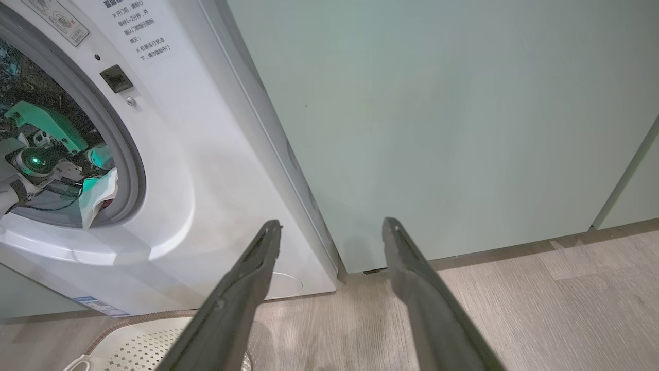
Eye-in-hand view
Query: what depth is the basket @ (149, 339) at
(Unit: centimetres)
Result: 46.7
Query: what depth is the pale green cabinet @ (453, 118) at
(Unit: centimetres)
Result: 25.1
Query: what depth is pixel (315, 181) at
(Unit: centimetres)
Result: 30.3
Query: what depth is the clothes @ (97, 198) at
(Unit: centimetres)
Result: 33.0
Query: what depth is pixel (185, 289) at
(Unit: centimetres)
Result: 48.4
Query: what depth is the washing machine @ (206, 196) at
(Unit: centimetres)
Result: 31.0
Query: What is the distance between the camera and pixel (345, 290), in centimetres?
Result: 52.1
